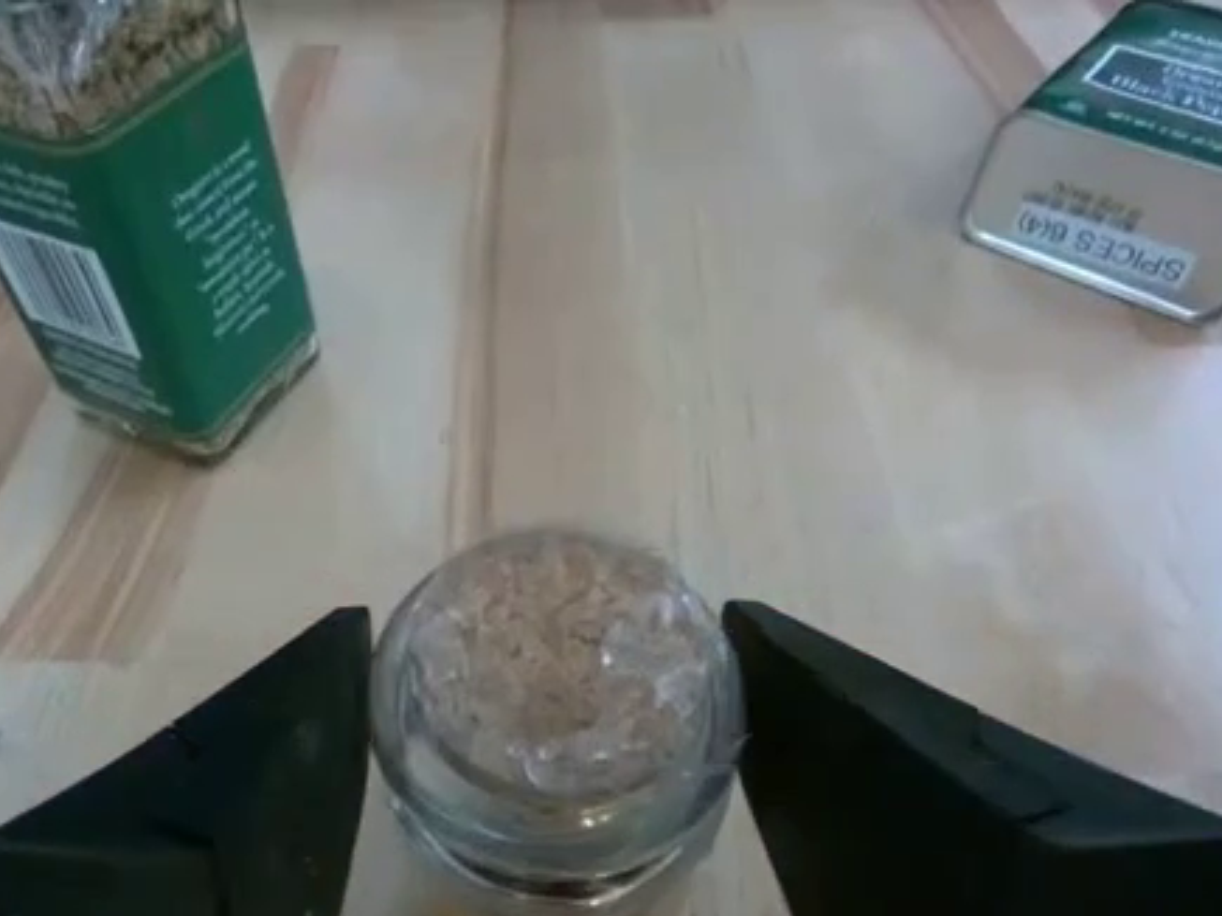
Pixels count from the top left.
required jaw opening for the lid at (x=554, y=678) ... 3.7 cm.
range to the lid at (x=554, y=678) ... 9.0 cm.
